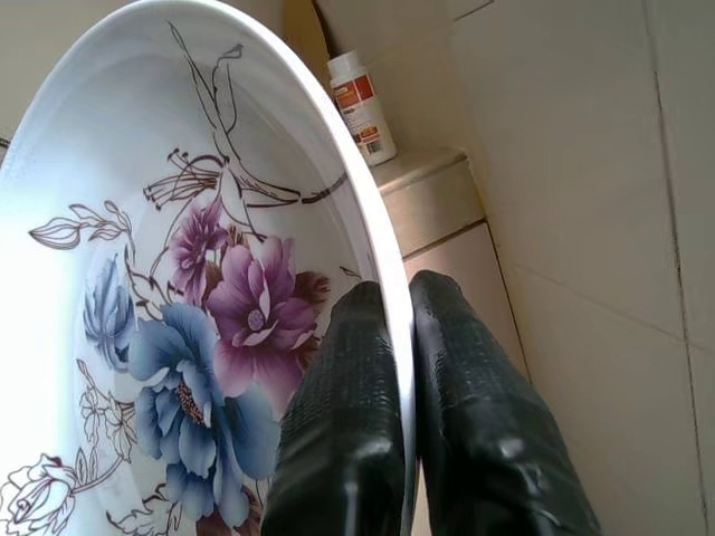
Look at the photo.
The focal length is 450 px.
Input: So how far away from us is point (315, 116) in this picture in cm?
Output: 8.8
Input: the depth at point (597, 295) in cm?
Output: 35.1
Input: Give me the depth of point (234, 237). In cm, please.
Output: 13.1
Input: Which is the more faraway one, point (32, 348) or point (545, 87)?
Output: point (545, 87)
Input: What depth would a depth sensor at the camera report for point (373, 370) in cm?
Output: 6.3
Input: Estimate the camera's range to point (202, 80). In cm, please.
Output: 12.4
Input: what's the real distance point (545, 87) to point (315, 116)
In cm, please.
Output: 25.7
